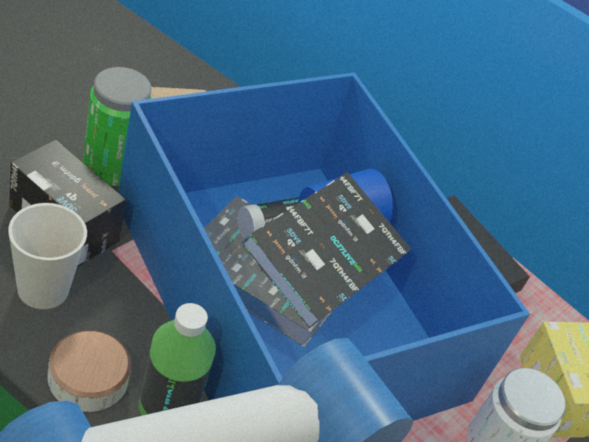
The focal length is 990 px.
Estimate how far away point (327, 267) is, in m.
1.078
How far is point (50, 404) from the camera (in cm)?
70.6
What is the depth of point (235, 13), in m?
1.842
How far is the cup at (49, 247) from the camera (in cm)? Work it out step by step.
Physical span ≈ 11.7 cm
Opposite edges: (43, 203), (58, 305)
Span in pixels = √((58 - 43)² + (305 - 203)²) = 103 px
Distance from the camera = focal length × physical span / span in pixels = 990 × 11.7 / 103 = 112.5 cm
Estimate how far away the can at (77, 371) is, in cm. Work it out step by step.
Physical span ≈ 8.3 cm
Opposite edges: (48, 371), (129, 371)
Span in pixels = 129 - 48 = 81 px
Distance from the camera = focal length × physical span / span in pixels = 990 × 8.3 / 81 = 101.4 cm
